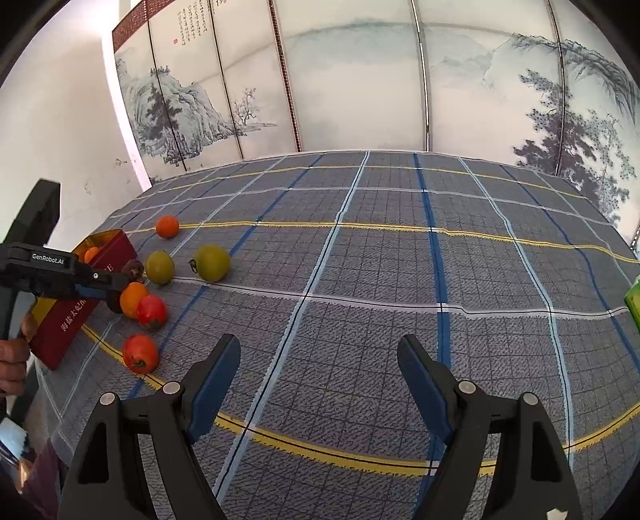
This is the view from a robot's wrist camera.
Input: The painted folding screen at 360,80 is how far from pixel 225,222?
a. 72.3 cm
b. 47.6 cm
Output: a
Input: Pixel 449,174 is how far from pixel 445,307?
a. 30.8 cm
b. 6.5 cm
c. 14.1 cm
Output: a
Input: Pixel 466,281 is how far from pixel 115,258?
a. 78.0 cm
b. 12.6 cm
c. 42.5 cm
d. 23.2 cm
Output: c
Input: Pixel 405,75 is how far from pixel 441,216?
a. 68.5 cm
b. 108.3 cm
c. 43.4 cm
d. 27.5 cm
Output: a
